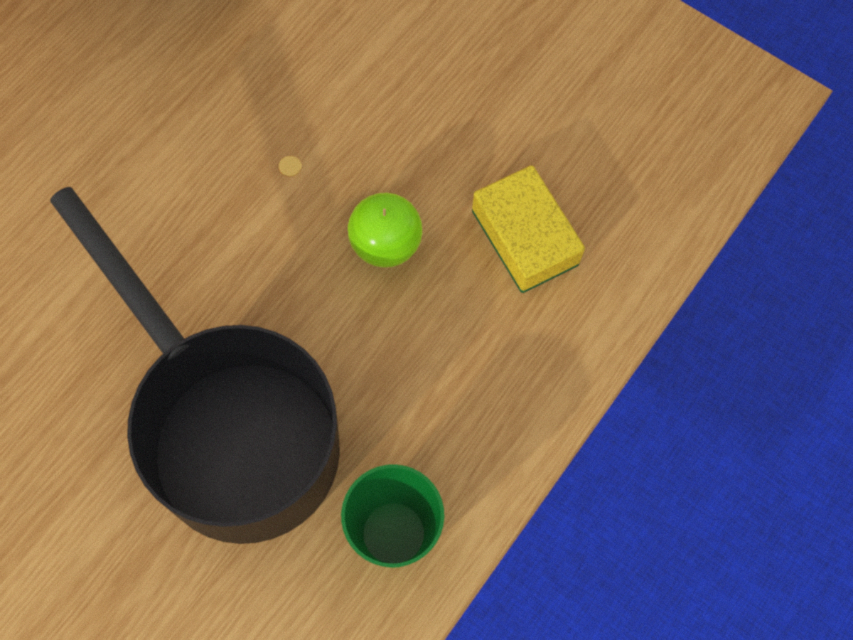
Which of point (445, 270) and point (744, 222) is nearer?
point (445, 270)

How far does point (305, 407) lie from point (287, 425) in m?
0.023

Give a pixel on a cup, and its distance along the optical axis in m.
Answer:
(392,515), 0.977 m

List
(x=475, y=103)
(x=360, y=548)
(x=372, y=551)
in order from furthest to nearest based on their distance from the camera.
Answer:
(x=475, y=103) > (x=372, y=551) > (x=360, y=548)

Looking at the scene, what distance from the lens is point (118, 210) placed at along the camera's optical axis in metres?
1.082

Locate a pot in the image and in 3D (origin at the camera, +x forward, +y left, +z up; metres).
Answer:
[221, 413], at (1.007, 0.185, -0.084)

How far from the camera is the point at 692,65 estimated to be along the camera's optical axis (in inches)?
45.42

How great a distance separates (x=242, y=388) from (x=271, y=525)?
15.0 cm

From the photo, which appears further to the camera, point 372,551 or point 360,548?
point 372,551

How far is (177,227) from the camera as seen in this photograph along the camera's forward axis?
107.7 cm

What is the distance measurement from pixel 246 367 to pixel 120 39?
0.387 m

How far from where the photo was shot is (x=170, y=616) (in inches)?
37.29

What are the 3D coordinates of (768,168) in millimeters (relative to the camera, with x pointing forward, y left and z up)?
(1112, -340, 150)

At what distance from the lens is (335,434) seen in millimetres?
916

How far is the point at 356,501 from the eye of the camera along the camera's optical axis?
925 mm

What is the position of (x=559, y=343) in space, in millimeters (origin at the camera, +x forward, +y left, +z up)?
(1042, -124, -22)

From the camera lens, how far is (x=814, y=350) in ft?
6.119

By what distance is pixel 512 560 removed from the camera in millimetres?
1732

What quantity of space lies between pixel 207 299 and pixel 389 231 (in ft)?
0.615
